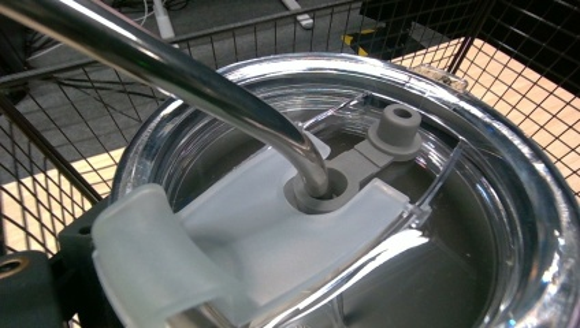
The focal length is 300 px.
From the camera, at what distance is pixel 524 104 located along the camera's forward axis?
1.307 feet

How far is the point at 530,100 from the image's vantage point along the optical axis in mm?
398

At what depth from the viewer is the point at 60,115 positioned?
1.196m

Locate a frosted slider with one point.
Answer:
(274,233)

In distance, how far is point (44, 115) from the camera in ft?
3.896

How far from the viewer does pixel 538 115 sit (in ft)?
1.261

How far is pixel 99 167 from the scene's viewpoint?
30.0 centimetres

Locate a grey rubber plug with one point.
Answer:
(397, 127)

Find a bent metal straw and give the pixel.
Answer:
(197, 78)

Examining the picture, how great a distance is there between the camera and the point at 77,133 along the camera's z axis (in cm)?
116.3

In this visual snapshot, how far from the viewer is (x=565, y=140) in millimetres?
365
